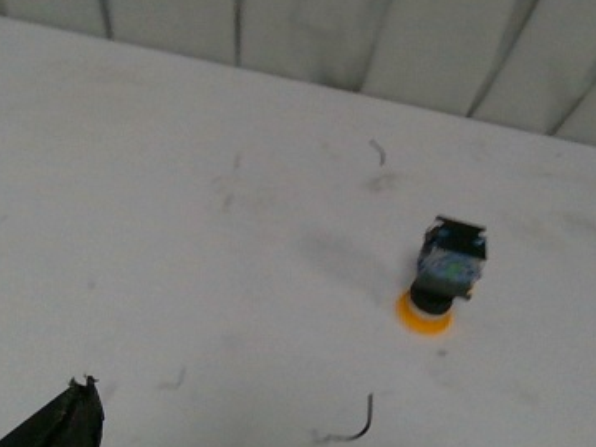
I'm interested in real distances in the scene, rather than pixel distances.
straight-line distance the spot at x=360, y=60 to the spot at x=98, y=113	9.2 in.
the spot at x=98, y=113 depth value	21.5 in.
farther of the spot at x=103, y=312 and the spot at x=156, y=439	The spot at x=103, y=312.
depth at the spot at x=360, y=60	23.8 in.
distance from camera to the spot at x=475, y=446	14.9 in.
